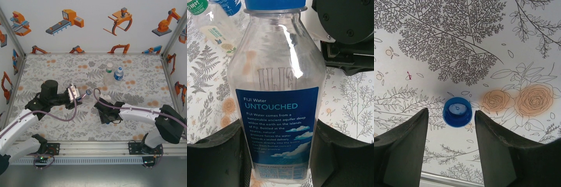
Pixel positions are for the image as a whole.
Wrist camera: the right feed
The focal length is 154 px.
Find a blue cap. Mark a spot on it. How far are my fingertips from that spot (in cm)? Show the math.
Where the fingertips would meet: pixel (451, 112), depth ≈ 14.9 cm
Blue cap: pixel (457, 112), depth ≈ 16.7 cm
Forward = object depth - fingertip depth = 16.7 - 14.9 = 1.8 cm
Right of the fingertips ≈ 0.7 cm
Down from the fingertips ≈ 0.2 cm
Straight-line distance = √(forward² + right² + down²) = √(1.8² + 0.7² + 0.2²) = 1.9 cm
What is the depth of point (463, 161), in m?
0.21
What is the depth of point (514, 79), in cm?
15.2
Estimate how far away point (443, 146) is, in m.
0.20
